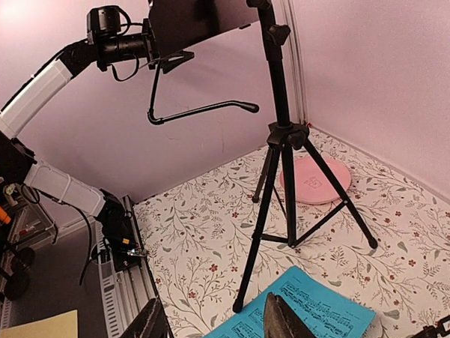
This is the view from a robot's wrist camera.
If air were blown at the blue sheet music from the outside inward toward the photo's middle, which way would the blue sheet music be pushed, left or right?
Left
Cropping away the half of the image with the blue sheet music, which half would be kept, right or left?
Left
